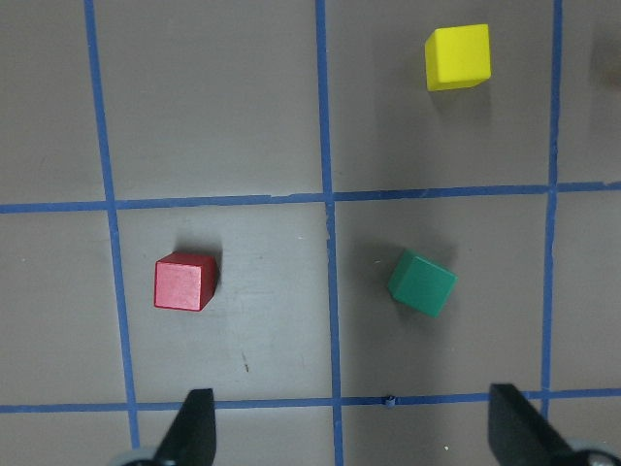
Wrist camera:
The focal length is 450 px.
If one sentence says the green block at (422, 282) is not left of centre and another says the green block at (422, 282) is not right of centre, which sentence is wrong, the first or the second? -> the second
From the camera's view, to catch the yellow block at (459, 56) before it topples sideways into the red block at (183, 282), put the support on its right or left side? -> left
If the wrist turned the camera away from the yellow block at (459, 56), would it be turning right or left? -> left
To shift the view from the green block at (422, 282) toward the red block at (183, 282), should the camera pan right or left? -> left
